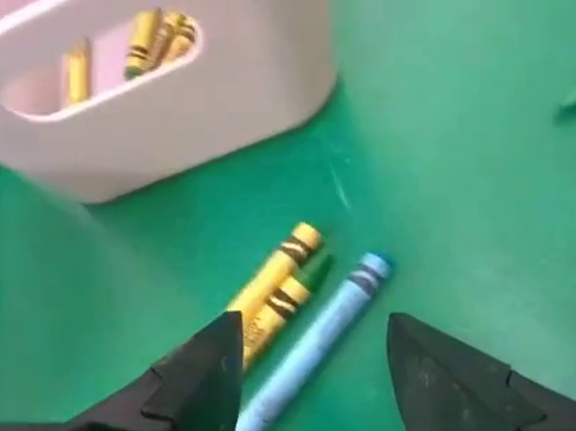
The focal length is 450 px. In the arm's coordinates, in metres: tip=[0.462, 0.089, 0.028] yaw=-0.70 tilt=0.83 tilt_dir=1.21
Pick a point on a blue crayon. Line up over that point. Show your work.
Blue crayon: pixel (360, 286)
Where the gripper would land: (342, 353)
Gap right in the image ≈ 0.008 m
Gap up in the image ≈ 0.018 m
Image right, in the arm's axes = (cos(yaw), sin(yaw)) = (cos(-0.70), sin(-0.70)) = (0.765, -0.644)
Image up, in the arm's axes = (-sin(yaw), cos(yaw)) = (0.644, 0.765)
Move = gap right * image right + gap up * image up = 0.008 * (0.765, -0.644) + 0.018 * (0.644, 0.765) = (0.018, 0.009) m
Target = tip + move = (0.462, 0.089) + (0.018, 0.009) = (0.480, 0.098) m
Length of the move = sqrt(0.018^2 + 0.009^2) = 0.02012 m
Lined up before moving (within 0.02 m)? 0.02012 >= 0.02, so no
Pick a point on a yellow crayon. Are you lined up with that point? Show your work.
Yellow crayon: pixel (140, 61)
Where the gripper would land: (342, 353)
Gap right in the image ≈ -0.074 m
Gap up in the image ≈ 0.125 m
Image right, in the arm's axes = (cos(yaw), sin(yaw)) = (cos(-0.70), sin(-0.70)) = (0.765, -0.644)
Image up, in the arm's axes = (-sin(yaw), cos(yaw)) = (0.644, 0.765)
Move = gap right * image right + gap up * image up = -0.074 * (0.765, -0.644) + 0.125 * (0.644, 0.765) = (0.024, 0.143) m
Target = tip + move = (0.462, 0.089) + (0.024, 0.143) = (0.486, 0.232) m
Length of the move = sqrt(0.024^2 + 0.143^2) = 0.145 m
Lined up (within 0.02 m)? 0.145 >= 0.02, so no
